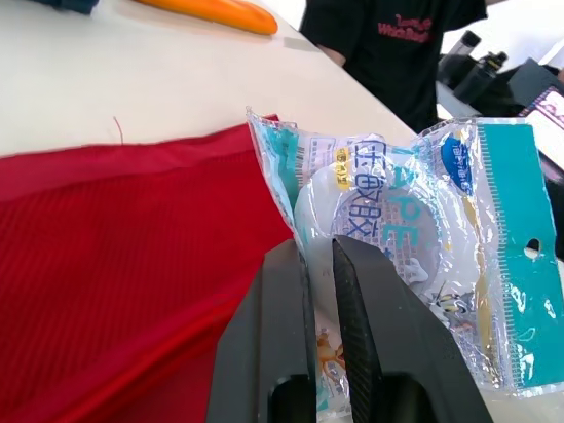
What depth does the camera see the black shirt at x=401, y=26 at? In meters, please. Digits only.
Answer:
0.920
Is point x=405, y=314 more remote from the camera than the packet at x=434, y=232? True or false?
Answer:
false
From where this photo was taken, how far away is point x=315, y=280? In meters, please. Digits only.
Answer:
0.105
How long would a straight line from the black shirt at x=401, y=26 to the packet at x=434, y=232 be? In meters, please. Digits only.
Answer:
0.943
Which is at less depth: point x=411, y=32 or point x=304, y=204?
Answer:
point x=304, y=204
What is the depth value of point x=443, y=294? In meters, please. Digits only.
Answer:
0.112
